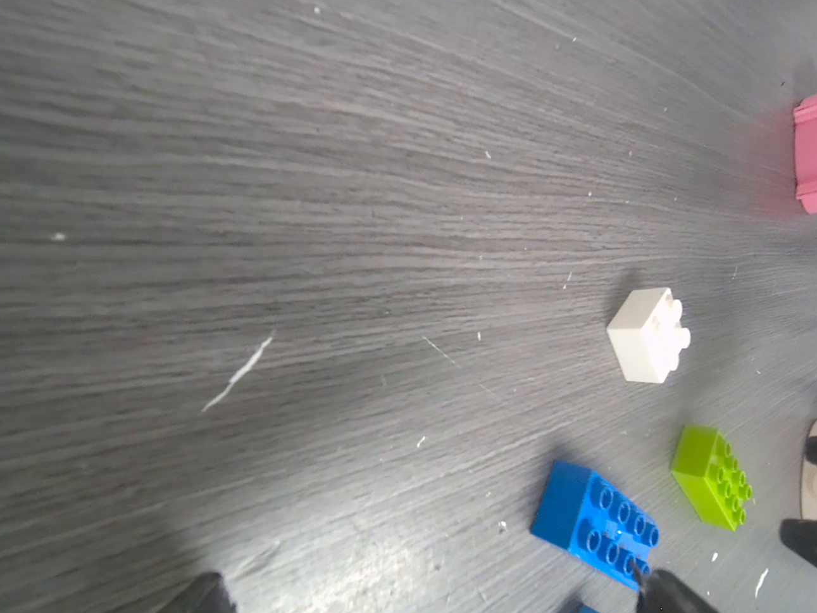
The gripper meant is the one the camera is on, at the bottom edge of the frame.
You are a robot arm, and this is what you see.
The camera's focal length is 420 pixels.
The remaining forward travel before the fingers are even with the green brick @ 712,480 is 119 millimeters.
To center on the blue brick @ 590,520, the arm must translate right.
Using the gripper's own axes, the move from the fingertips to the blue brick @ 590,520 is 63 millimeters right, 39 millimeters down and 57 millimeters forward.
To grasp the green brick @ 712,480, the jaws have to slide right.
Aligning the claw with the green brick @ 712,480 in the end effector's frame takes 159 millimeters right and 76 millimeters down.
